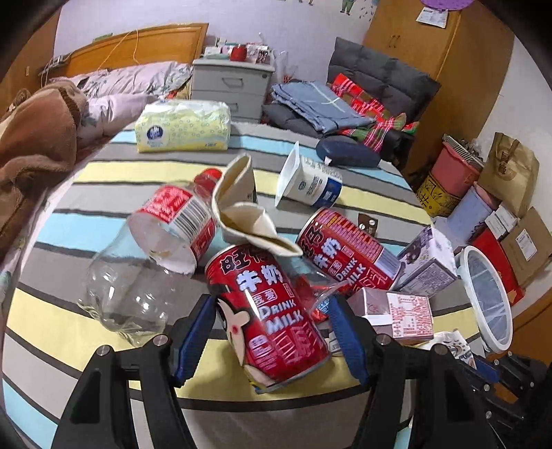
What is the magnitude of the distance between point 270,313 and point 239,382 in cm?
6.3

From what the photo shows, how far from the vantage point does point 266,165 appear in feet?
0.916

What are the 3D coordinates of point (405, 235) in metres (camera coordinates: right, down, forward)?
(0.188, -0.010, 0.262)

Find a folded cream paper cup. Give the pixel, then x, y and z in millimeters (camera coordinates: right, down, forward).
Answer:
(244, 211), at (-17, -18, 124)

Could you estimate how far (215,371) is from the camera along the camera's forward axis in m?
0.117

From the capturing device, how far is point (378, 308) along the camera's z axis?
11.6 centimetres

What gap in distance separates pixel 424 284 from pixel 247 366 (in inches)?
6.21

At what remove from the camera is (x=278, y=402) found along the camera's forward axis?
11.3 cm

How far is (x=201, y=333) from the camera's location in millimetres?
89

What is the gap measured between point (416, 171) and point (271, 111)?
0.844 metres

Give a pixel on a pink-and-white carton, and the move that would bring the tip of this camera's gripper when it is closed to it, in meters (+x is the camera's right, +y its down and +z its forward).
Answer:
(396,314), offset (0.080, 0.012, -0.015)

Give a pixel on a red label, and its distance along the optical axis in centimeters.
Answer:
(167,203), 12.0 centimeters

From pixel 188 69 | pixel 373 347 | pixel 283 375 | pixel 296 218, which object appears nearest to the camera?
pixel 373 347

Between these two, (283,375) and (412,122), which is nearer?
(283,375)

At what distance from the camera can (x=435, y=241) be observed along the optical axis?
147mm

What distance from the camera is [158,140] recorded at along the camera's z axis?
231mm

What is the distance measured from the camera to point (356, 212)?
0.261 metres

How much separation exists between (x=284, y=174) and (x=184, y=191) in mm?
136

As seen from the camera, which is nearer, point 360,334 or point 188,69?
point 360,334

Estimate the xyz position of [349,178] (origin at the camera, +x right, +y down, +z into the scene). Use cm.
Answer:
(12.2, -10.3, 31.6)
